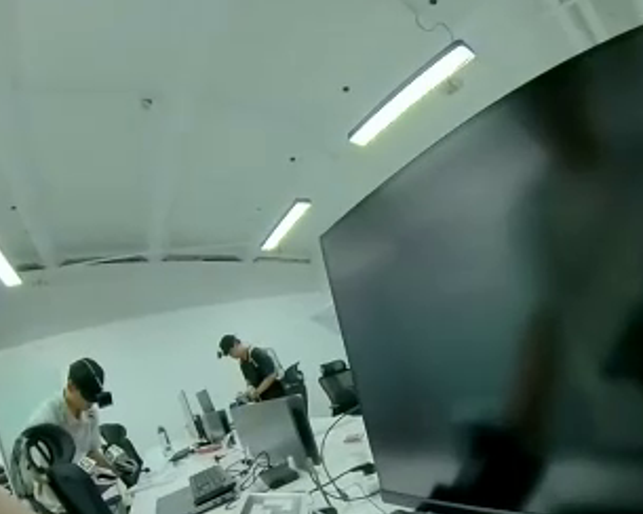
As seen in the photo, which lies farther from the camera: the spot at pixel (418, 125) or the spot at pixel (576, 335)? the spot at pixel (418, 125)
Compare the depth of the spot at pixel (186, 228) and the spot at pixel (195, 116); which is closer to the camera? the spot at pixel (195, 116)
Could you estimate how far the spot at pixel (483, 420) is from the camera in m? ~0.22 m
